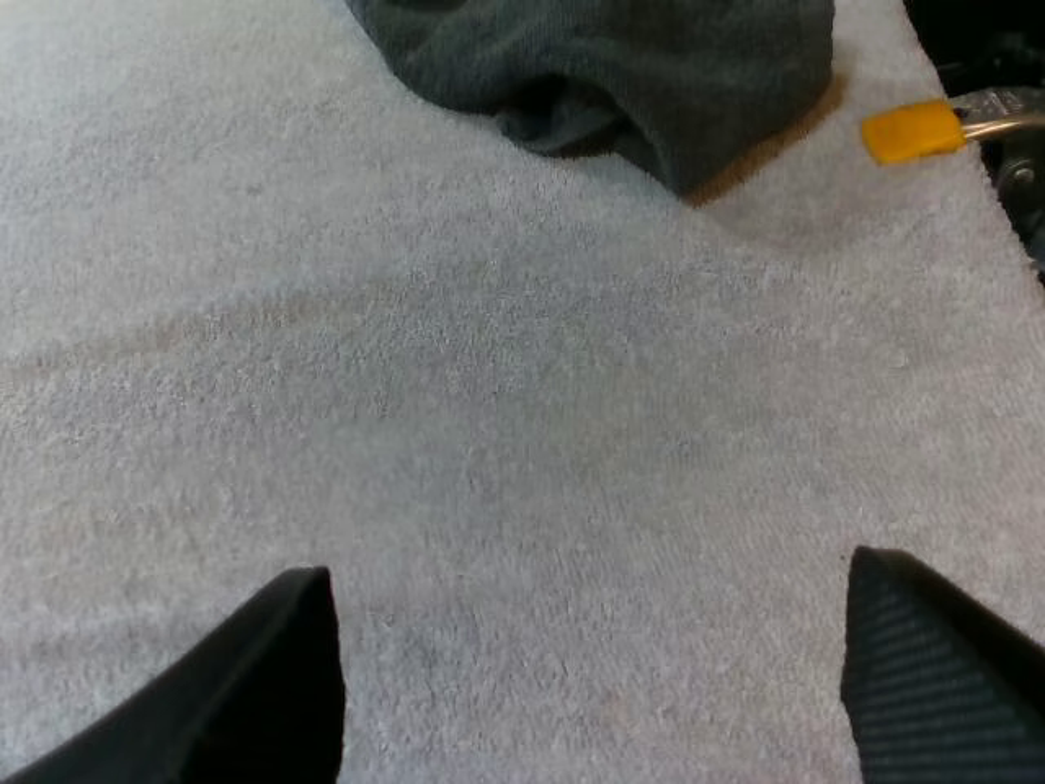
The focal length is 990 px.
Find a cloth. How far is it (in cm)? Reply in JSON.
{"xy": [676, 85], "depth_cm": 38.3}
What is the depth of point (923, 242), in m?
0.36
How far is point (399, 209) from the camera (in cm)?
42.6
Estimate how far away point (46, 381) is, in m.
0.40
